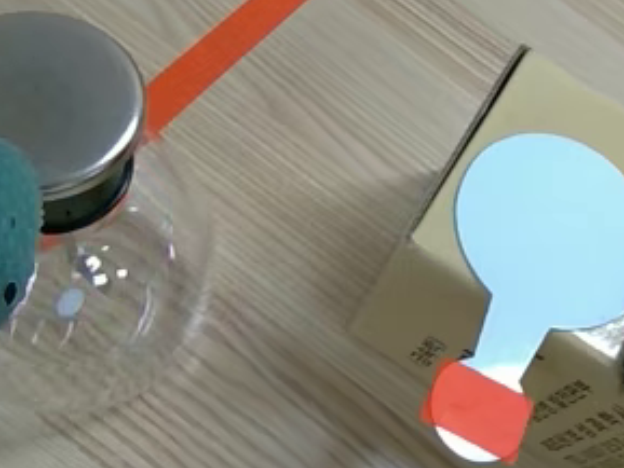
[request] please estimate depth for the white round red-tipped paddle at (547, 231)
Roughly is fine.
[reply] 28 centimeters
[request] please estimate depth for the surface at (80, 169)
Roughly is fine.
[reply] 21 centimeters
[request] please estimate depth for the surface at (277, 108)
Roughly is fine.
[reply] 40 centimeters
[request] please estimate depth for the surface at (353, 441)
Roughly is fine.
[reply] 35 centimeters
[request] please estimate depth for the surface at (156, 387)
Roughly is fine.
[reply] 35 centimeters
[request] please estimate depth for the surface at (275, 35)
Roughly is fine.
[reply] 42 centimeters
